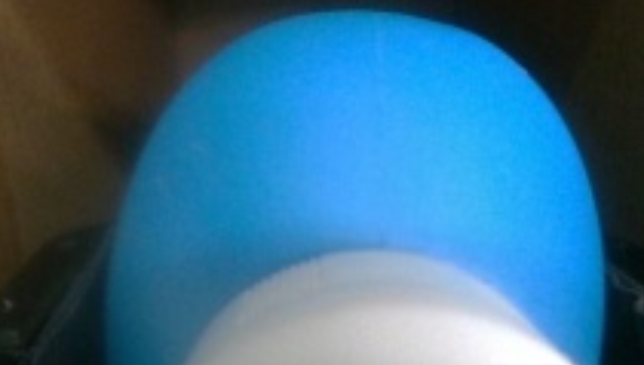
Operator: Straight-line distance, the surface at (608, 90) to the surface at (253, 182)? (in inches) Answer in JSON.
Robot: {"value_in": 2.2}
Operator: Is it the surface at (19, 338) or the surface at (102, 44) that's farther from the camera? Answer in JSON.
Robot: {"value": "surface at (102, 44)"}
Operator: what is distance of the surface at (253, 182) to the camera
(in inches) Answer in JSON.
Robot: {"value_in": 2.6}
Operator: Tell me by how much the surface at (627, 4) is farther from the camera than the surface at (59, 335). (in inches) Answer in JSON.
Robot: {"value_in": 1.2}
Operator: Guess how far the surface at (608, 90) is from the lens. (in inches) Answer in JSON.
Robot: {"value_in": 3.8}
